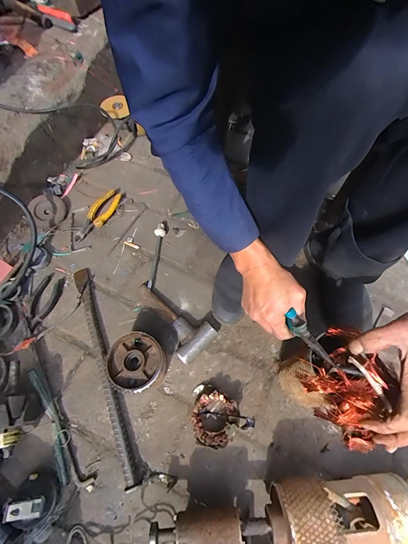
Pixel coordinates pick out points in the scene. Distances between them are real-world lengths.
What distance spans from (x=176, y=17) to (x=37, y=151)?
0.607 m

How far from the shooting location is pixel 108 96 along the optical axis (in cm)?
79.8

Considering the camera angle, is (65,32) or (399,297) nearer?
(399,297)

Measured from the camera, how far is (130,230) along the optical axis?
2.289ft

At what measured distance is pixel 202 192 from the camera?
382 millimetres

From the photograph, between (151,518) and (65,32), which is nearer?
(151,518)

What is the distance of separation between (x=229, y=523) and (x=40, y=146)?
860mm

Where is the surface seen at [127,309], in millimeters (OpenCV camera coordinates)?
(-172, 84, 614)

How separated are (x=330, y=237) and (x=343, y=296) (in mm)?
199

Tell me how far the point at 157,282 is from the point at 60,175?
43.0 centimetres

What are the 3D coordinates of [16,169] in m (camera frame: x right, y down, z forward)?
(-0.446, -0.245, 0.655)

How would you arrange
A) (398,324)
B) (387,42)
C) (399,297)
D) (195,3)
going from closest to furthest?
(387,42), (195,3), (398,324), (399,297)

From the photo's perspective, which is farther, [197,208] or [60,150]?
[60,150]

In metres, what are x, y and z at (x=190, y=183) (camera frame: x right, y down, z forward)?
(-0.019, -0.123, 0.384)

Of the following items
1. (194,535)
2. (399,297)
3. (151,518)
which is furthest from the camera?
(399,297)

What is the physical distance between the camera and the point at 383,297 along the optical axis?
64.3cm

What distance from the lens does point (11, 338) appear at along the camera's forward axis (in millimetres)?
593

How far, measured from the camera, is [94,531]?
0.453 meters

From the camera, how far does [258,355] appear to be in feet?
1.888

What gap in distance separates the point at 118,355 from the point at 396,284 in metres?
0.650

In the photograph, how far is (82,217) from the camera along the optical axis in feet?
2.347

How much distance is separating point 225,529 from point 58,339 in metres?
0.451

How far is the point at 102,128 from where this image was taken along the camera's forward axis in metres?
0.867
